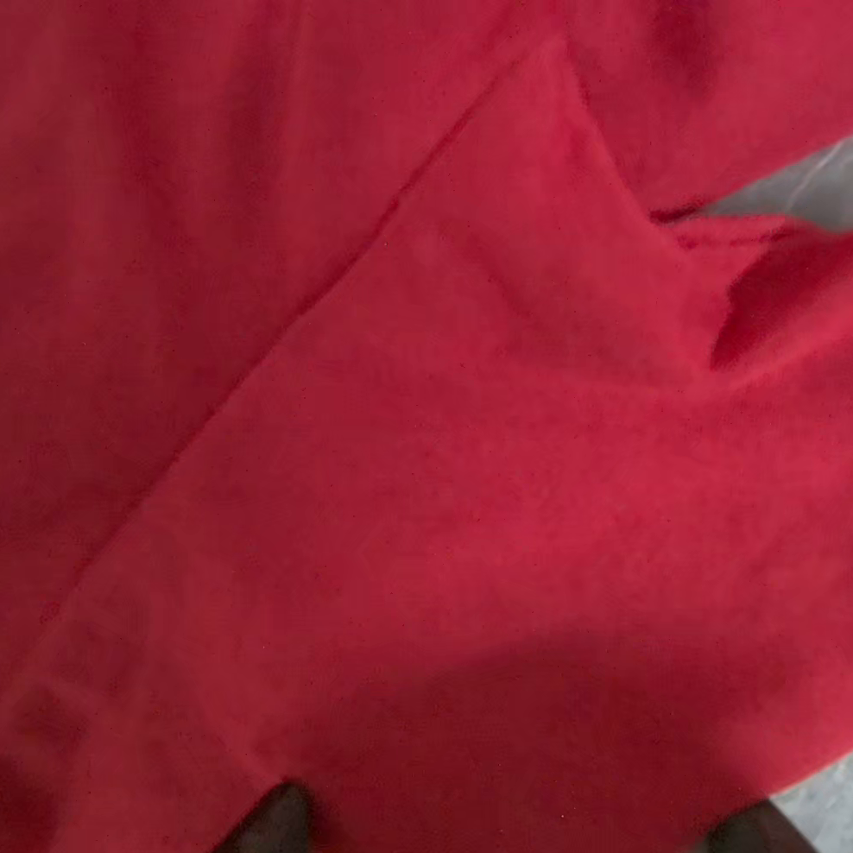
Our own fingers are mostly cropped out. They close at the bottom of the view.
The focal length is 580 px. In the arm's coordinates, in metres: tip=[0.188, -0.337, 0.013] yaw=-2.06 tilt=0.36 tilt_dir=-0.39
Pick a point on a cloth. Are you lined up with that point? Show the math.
Cloth: at (258, 426)
Spot straight below the gripper: (503, 829)
Offset right in the image ≈ -0.038 m
Offset up in the image ≈ 0.060 m
Image right, in the arm's axes = (cos(yaw), sin(yaw)) = (cos(-2.06), sin(-2.06)) = (-0.470, -0.883)
Image up, in the arm's axes = (-sin(yaw), cos(yaw)) = (0.883, -0.470)
Move = offset right · image right + offset up · image up = -0.038 · (-0.470, -0.883) + 0.060 · (0.883, -0.470) = (0.071, 0.005) m
New position = tip + move = (0.188, -0.337) + (0.071, 0.005) = (0.259, -0.332) m
Length of the move = √(0.071² + 0.005²) = 0.071 m
Lined up (within 0.02 m)? 0.071 ≥ 0.02, so no
